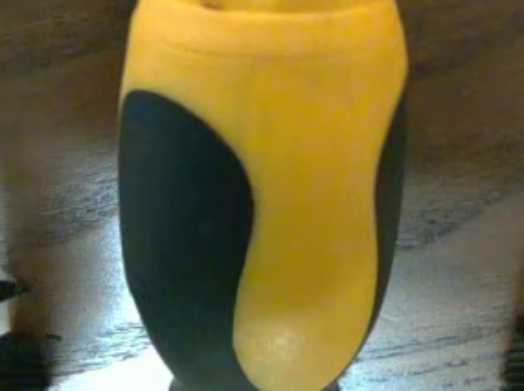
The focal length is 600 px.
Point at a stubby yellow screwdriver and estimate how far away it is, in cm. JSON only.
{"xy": [265, 120], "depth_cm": 5.1}
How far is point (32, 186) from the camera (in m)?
0.084
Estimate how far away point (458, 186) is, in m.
0.083
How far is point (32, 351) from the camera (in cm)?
9.0
